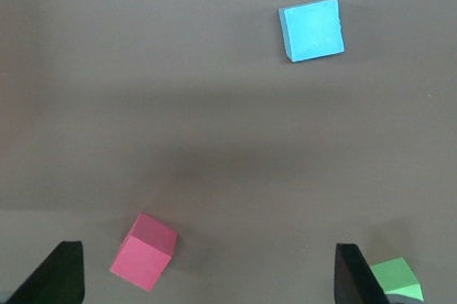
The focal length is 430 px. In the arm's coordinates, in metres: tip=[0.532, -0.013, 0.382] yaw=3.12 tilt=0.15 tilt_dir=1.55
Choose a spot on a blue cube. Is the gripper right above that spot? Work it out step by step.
Blue cube: at (312, 30)
Where the gripper would land: (229, 68)
Error right in the picture: about 0.093 m
Error up in the picture: about 0.052 m
Picture right, in the arm's axes = (cos(yaw), sin(yaw)) = (cos(3.12), sin(3.12)) = (-1.000, 0.022)
Picture up, in the arm's axes = (-sin(yaw), cos(yaw)) = (-0.022, -1.000)
Move = error right * picture right + error up * picture up = 0.093 * (-1.000, 0.022) + 0.052 * (-0.022, -1.000) = (-0.094, -0.050) m
New position = tip + move = (0.532, -0.013) + (-0.094, -0.050) = (0.438, -0.063) m
Length of the move = sqrt((-0.094)^2 + (-0.050)^2) = 0.106 m
Lined up (within 0.02 m)? 0.106 >= 0.02, so no
